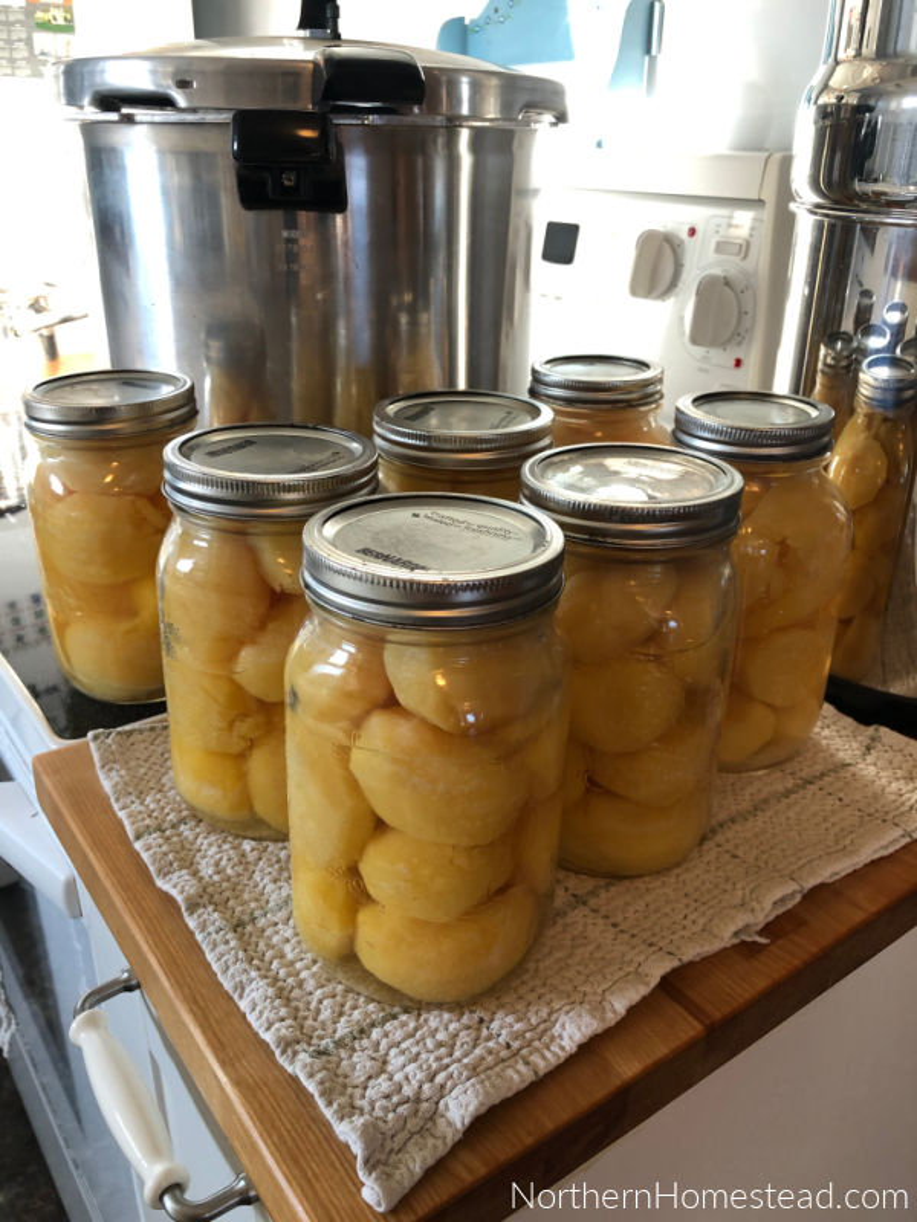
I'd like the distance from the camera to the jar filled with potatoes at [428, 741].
About 52.6 cm
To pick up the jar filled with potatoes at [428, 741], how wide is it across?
About 10.2 cm
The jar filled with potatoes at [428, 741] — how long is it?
About 18.6 cm
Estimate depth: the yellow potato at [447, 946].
About 55.6 cm
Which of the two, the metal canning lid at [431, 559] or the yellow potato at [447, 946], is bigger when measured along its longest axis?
The metal canning lid
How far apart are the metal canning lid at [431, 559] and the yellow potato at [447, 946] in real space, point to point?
About 14.7 cm
